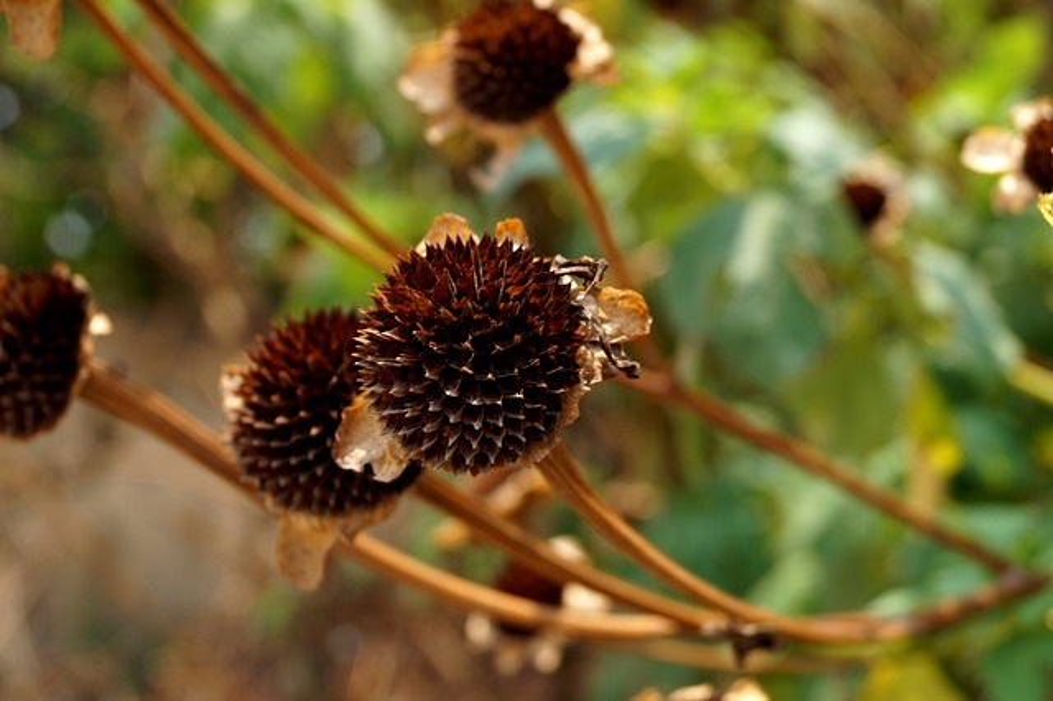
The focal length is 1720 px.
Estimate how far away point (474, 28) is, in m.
0.188
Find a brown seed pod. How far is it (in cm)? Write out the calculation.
Location: (471, 352)
Edges: (428, 464), (514, 244)
Apparent size = √((514 − 428)² + (464 − 244)²) = 236 px
Actual size ≈ 1.8 cm
Distance = focal length × actual size ÷ apparent size = 1720 × 1.8 ÷ 236 = 13.1 cm
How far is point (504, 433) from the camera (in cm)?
13.0
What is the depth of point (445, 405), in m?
0.131
